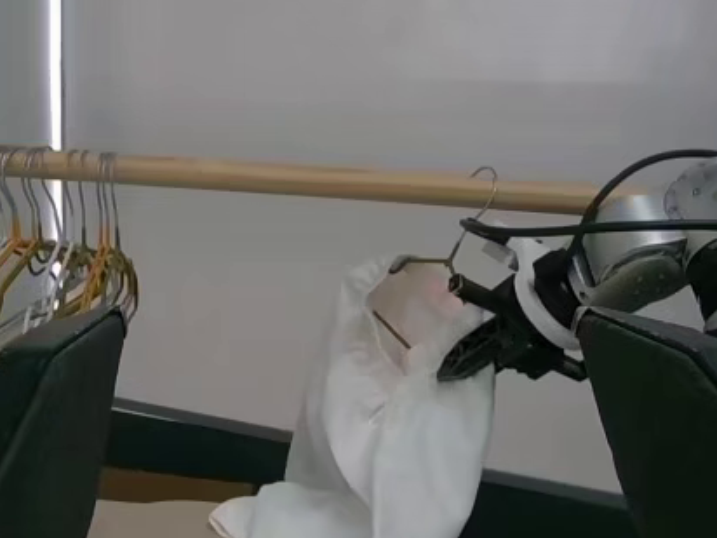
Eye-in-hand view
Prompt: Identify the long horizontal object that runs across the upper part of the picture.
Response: It is a wooden rail for hanging clothes.

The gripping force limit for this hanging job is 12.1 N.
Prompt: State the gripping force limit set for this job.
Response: 12.1 N

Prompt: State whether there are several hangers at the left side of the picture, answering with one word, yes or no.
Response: Yes

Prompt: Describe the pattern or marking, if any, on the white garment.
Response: Plain, with no visible print

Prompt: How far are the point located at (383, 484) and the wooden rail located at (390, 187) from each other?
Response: About 26.0 cm

